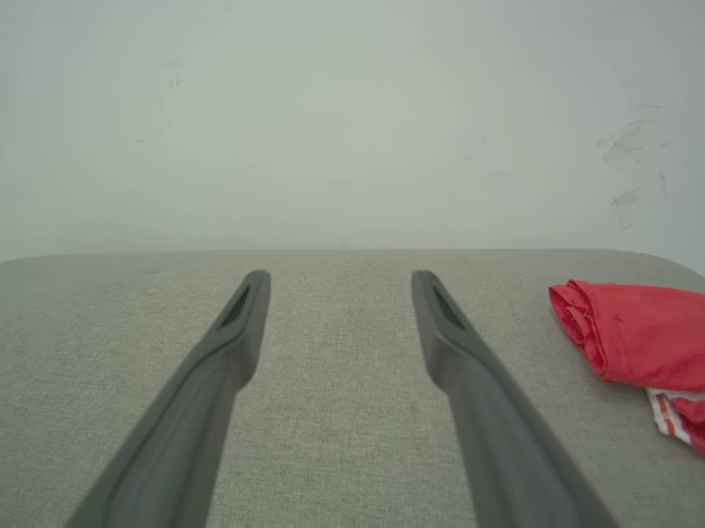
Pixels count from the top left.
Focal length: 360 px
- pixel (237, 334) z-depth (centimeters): 8
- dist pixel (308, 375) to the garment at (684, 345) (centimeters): 27
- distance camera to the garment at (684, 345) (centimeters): 25
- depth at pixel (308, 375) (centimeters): 28
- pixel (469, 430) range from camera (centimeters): 7
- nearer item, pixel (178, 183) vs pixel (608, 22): pixel (608, 22)
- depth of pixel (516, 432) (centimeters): 7
